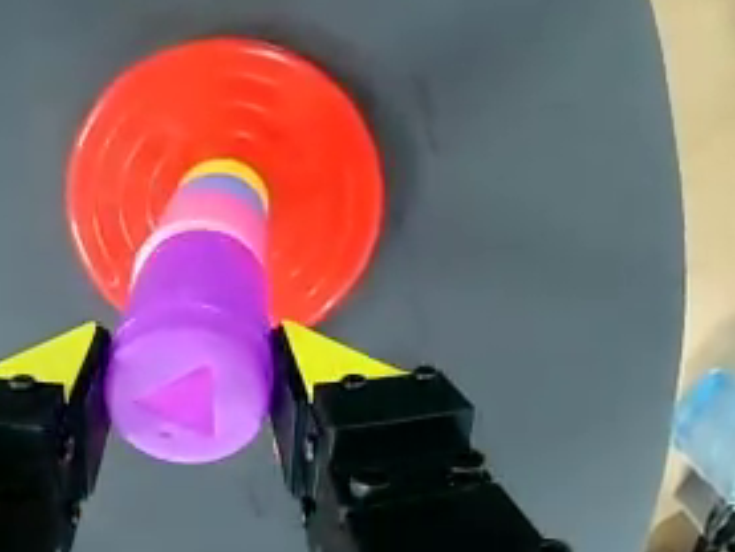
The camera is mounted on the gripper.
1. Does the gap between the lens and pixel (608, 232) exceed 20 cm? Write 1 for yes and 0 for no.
1
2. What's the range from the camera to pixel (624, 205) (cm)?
approximately 34.9 cm
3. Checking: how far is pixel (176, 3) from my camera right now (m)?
approximately 0.261 m
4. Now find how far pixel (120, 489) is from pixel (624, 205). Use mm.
approximately 382 mm
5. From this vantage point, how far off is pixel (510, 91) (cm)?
approximately 31.1 cm
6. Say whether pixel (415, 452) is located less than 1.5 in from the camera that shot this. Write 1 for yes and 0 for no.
0
